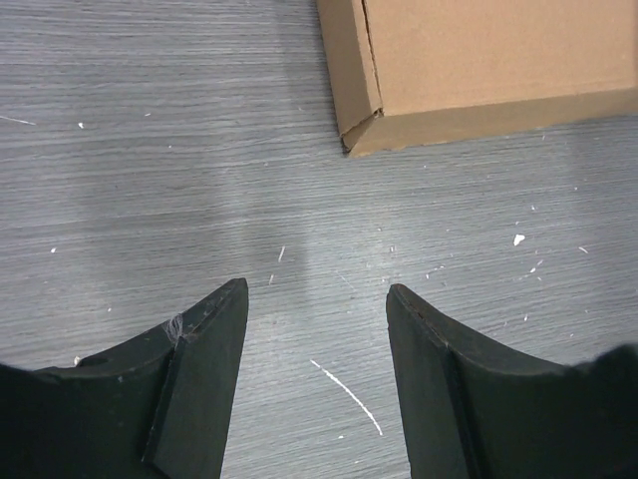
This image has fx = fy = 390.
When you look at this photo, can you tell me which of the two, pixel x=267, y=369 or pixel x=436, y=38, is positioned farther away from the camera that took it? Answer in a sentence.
It's pixel x=267, y=369.
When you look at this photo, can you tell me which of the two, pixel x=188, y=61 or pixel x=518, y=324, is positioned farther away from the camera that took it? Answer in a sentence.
It's pixel x=518, y=324.
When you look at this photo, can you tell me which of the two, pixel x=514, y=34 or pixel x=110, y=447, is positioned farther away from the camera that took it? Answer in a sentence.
It's pixel x=514, y=34.
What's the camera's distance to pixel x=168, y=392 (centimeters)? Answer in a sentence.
It's roughly 7.4 centimeters from the lens.
